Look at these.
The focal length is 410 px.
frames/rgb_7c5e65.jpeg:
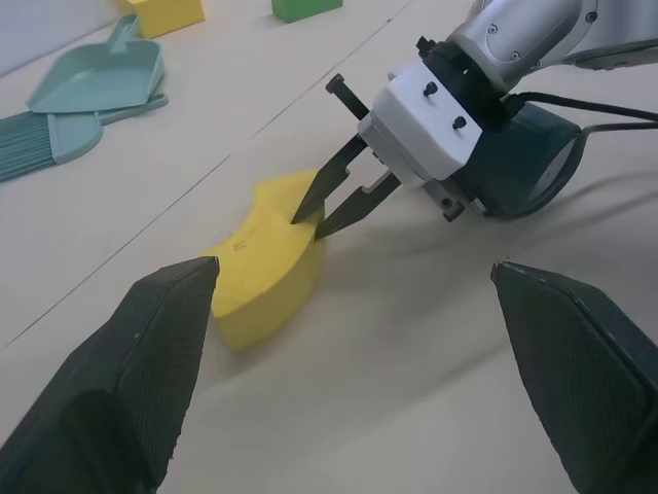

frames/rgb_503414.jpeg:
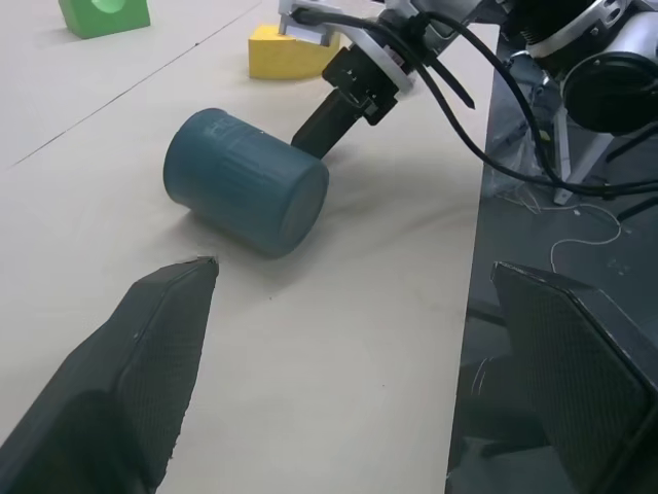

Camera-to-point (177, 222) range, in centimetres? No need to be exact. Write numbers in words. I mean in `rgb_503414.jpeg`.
Thirty-one centimetres
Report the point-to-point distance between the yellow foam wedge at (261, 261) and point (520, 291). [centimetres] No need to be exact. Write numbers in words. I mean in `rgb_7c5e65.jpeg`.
Eighteen centimetres
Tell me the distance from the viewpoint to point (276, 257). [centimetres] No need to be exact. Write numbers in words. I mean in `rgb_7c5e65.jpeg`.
Twenty-five centimetres
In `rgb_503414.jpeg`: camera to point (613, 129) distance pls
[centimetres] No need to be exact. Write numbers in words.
Thirty centimetres
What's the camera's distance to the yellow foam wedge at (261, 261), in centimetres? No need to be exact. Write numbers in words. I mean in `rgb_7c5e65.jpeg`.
Twenty-five centimetres
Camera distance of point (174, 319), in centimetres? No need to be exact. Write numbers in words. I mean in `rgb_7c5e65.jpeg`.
Seven centimetres
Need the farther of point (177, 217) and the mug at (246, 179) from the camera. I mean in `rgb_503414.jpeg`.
Point (177, 217)
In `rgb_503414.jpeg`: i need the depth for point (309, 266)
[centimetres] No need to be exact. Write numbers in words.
Thirty centimetres
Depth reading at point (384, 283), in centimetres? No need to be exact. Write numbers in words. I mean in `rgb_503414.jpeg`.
Twenty-nine centimetres
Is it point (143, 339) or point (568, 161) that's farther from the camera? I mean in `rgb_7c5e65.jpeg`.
Point (568, 161)
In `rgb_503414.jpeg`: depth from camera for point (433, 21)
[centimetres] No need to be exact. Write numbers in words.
Twenty-eight centimetres
